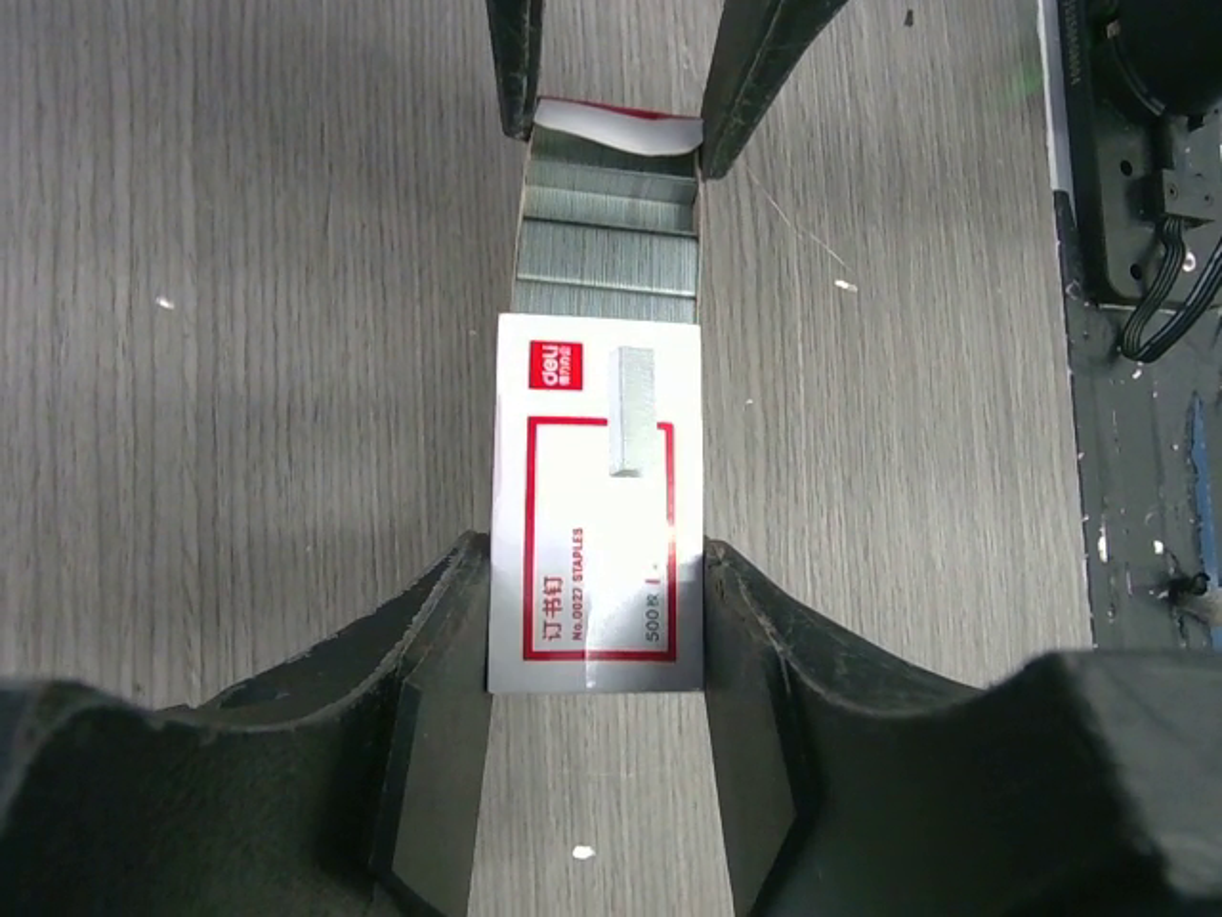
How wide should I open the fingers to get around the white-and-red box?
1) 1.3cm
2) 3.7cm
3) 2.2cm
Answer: 2
